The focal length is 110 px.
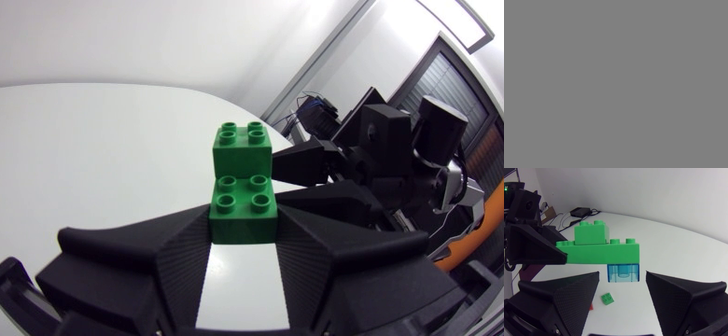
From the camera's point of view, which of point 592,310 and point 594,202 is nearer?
point 592,310

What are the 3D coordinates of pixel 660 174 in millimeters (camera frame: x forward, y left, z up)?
(404, -223, 401)

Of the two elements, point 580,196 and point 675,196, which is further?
point 580,196

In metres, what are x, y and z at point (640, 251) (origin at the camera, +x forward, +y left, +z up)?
(0.468, -0.109, 0.001)

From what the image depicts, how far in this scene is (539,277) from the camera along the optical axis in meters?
0.473

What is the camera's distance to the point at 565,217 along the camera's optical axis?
106.5cm

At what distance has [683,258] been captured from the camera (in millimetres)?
385

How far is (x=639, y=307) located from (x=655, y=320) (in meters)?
0.065

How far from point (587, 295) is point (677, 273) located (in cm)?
36.5

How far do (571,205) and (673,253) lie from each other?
4.200 feet

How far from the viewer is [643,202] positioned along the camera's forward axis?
601 mm

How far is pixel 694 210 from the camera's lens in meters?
0.415

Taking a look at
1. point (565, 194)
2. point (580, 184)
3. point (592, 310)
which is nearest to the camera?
point (592, 310)

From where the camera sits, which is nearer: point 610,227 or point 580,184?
point 610,227

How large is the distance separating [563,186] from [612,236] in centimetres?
104.4

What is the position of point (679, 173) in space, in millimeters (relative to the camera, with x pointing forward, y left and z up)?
(337, -298, 378)

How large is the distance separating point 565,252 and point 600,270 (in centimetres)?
34.5

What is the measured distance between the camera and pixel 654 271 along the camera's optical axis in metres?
0.378

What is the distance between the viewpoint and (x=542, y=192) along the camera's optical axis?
1661 mm

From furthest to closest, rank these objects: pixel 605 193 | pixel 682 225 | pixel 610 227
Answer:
1. pixel 605 193
2. pixel 610 227
3. pixel 682 225

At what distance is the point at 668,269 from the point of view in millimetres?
366

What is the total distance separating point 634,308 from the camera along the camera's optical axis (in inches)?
11.72

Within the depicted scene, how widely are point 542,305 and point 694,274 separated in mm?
438
